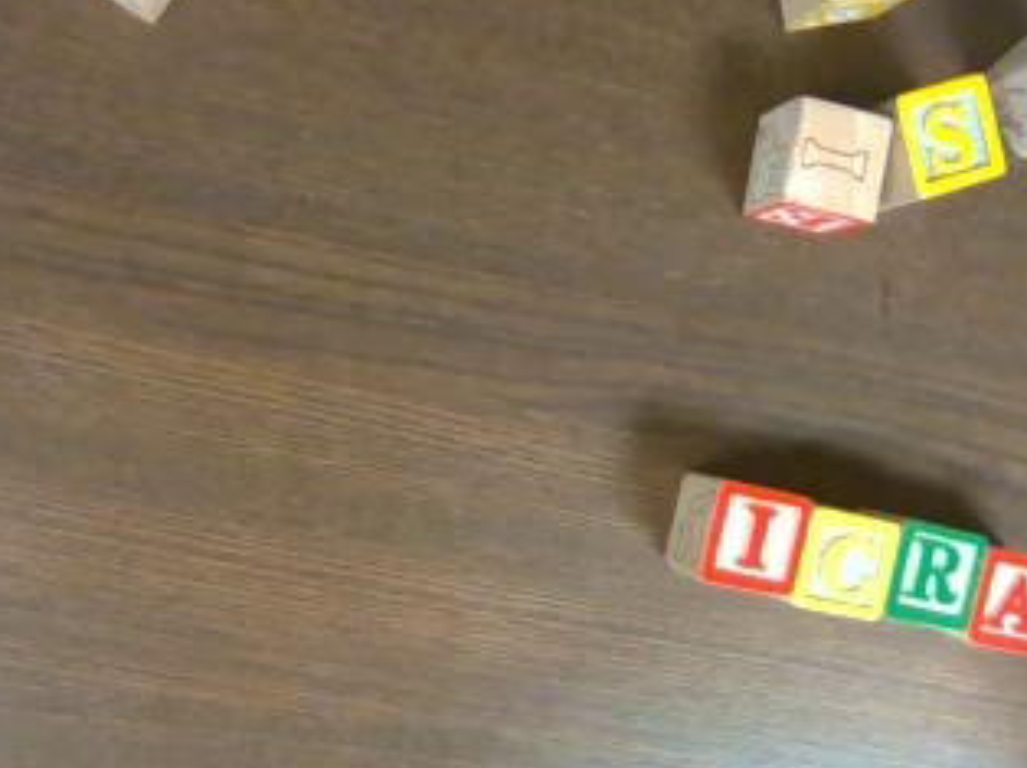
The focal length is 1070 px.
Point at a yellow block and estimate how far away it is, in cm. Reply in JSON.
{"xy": [855, 544], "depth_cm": 31.4}
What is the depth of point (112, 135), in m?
0.28
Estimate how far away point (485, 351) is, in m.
0.31
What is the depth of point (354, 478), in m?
0.31
